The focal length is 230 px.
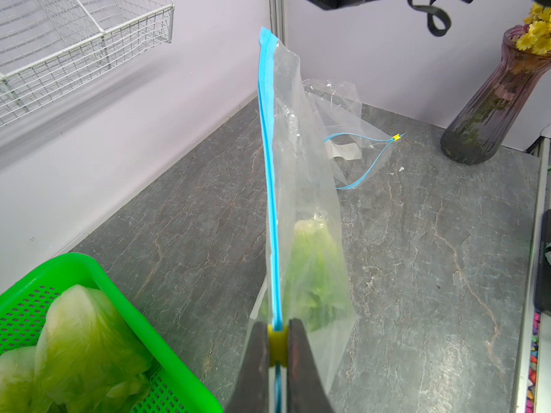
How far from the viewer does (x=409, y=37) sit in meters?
0.570

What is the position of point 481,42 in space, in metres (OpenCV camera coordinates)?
(0.447, -0.334, 0.505)

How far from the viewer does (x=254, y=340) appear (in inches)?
3.18

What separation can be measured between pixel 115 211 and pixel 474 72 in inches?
34.35

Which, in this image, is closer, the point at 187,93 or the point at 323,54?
the point at 187,93

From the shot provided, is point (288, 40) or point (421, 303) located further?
point (288, 40)

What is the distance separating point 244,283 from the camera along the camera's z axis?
402mm

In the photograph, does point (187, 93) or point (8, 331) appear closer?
point (8, 331)

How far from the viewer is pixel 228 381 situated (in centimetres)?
32.7

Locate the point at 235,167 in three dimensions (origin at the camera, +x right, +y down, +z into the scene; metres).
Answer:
(-0.097, -0.089, 0.561)

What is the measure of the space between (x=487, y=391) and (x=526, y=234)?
0.272m

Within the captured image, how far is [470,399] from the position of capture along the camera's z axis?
0.985 feet

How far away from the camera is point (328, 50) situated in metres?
0.696

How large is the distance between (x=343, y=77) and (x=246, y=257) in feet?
1.986

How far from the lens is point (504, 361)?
0.319 m

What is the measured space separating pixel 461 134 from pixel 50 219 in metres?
0.867

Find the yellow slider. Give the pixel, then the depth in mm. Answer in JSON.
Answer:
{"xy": [276, 347], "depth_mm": 85}

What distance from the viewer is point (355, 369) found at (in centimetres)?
32.4
